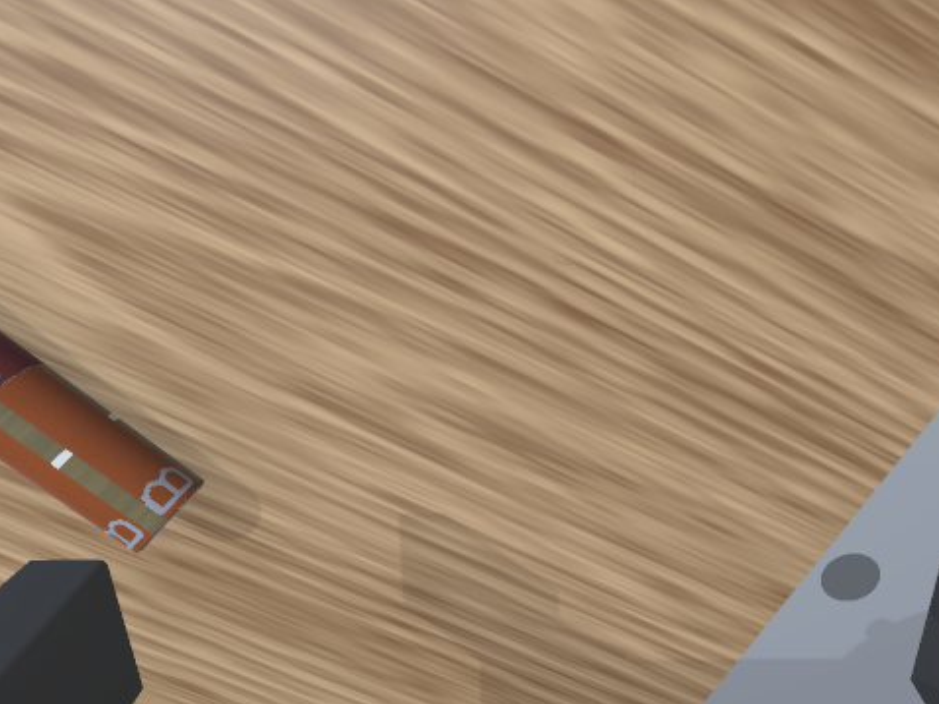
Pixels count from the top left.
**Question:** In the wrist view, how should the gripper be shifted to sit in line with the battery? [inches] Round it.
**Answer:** 3 inches to the left and 0 inches up to line up with the battery.

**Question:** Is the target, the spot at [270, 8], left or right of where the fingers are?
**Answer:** Left, no doubt.

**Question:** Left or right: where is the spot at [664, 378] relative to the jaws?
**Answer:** From what I can see, right.

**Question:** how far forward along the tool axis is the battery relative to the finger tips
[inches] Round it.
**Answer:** 1 inch more.

